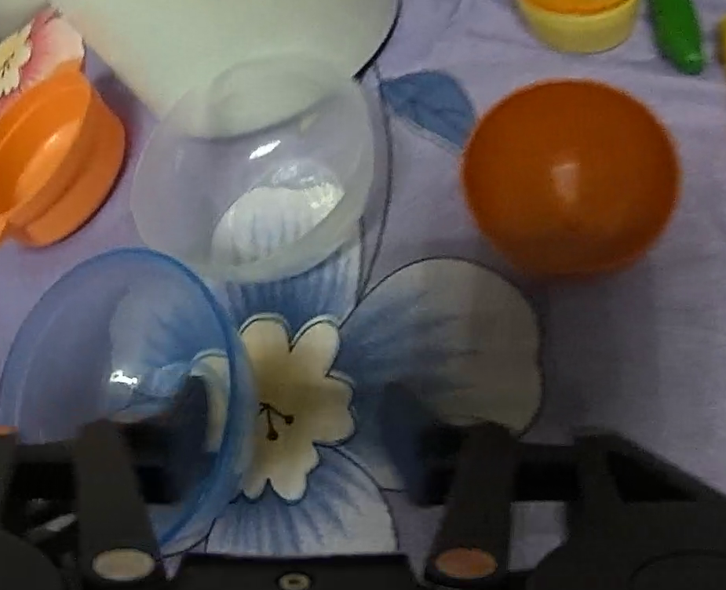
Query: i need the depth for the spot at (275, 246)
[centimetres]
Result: Close to 22.0cm.
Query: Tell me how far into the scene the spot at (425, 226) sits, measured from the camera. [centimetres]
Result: 20.4cm, roughly.
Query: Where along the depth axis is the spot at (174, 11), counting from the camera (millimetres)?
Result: Roughly 189mm.
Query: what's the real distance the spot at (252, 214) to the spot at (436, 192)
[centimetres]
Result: ~7.5cm
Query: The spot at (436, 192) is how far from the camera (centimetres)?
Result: Somewhere near 20.7cm.
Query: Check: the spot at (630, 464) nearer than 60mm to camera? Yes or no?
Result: no
